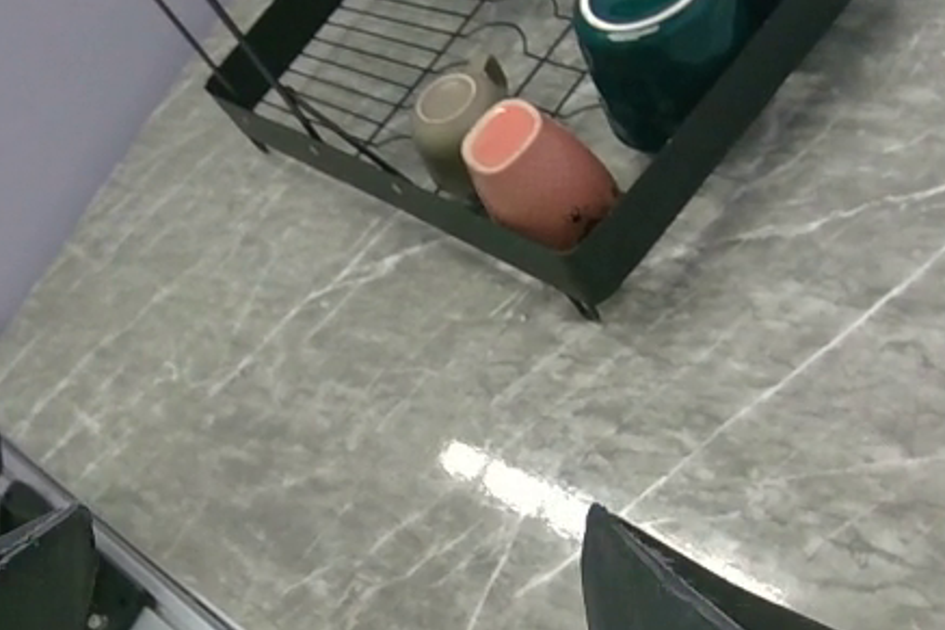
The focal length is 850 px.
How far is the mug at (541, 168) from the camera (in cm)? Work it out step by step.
Real span ≈ 6.0 cm
Edge pixels: (492, 218), (575, 135)
Span in pixels = √((575 − 492)² + (218 − 135)²) = 117 px
Distance = focal length × real span ÷ span in pixels = 850 × 6.0 ÷ 117 = 43.6 cm
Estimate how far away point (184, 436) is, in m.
0.637
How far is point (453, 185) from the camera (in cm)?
55.1
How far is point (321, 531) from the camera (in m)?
0.536
